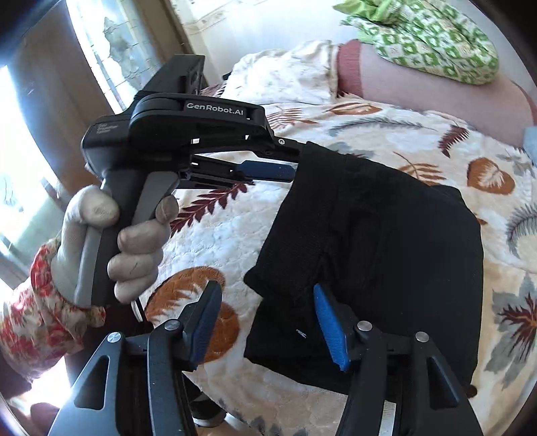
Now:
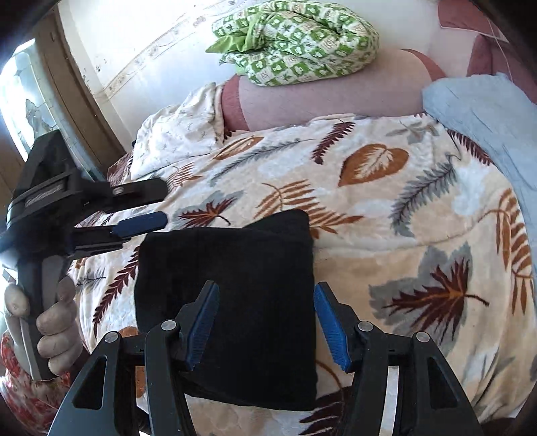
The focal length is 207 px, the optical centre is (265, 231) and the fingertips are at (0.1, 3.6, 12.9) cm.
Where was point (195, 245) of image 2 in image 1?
[385, 181]
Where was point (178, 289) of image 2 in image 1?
[352, 231]
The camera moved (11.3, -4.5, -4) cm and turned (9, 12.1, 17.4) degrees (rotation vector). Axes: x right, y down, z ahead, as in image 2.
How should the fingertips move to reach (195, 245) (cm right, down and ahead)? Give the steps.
In image 1: (385, 181)
Lens distortion: too large to triangulate
Estimated depth ≈ 19.3 cm
Right of the camera ≈ -6.8 cm
Down from the camera ≈ 1.4 cm
Offset = (right, down, depth) - fingertips = (-6.8, 1.4, 19.3) - (0.1, 3.6, 12.9) = (-6.9, -2.2, 6.4) cm
Between the fingers? no
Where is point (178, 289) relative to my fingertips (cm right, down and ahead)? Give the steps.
In image 1: (352, 231)
Lens distortion: too large to triangulate
Estimated depth ≈ 17.5 cm
Right of the camera ≈ -8.1 cm
Down from the camera ≈ 5.4 cm
Offset = (right, down, depth) - fingertips = (-8.1, 5.4, 17.5) - (0.1, 3.6, 12.9) = (-8.2, 1.8, 4.6) cm
Between the fingers? no
